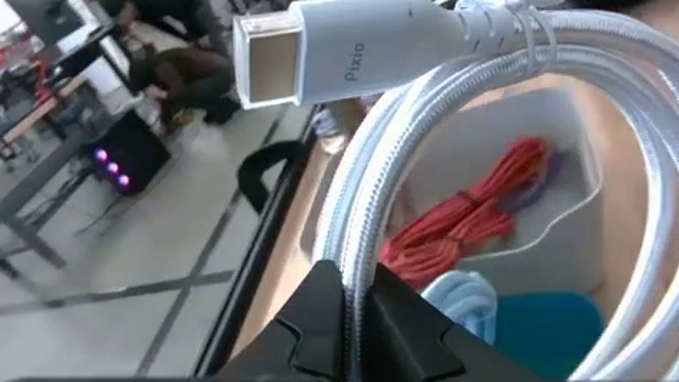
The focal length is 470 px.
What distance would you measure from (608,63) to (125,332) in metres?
2.468

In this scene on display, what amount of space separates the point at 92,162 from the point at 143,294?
1.614m

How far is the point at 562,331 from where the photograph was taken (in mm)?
230

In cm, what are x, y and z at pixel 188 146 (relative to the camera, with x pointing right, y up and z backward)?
(-130.0, 37.9, -393.0)

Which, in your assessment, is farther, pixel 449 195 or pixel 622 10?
pixel 622 10

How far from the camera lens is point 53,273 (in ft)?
10.313

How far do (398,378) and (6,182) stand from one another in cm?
409.6

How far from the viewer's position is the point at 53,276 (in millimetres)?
3101

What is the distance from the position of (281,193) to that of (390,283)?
464 millimetres

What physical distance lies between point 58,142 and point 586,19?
4191 mm

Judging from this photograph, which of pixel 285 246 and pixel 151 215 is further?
pixel 151 215

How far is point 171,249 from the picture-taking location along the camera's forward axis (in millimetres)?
2658

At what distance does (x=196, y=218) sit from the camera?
2.816m

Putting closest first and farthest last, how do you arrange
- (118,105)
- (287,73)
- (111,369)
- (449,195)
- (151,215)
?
(287,73), (449,195), (111,369), (151,215), (118,105)

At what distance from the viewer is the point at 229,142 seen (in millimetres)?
3525

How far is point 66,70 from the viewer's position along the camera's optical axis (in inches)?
147.52

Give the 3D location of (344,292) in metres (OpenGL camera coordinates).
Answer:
(0.001, -0.020, -0.090)

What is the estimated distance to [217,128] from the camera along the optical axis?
3938 mm

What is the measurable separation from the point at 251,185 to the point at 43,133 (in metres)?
3.727

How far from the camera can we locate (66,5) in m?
3.895

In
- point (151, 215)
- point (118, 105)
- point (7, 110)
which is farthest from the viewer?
point (118, 105)

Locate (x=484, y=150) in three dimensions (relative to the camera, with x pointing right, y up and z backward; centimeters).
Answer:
(11.6, 3.2, -38.2)
